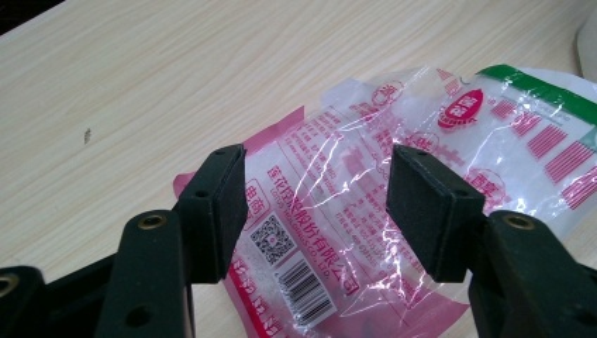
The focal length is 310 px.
Input: If this photo were rotated a full 360 degrees, would the barcode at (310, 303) end up to the left or right of the green strip?
a) right
b) left
Output: b)
Input: If the photo were rotated 360 degrees, which side would the green strip end up on, left or right?
a) left
b) right
Output: b)
Input: If you crop this photo from the top edge downward, is the green strip the last of the two to be cut away, compared with the barcode?
a) yes
b) no
Output: b)
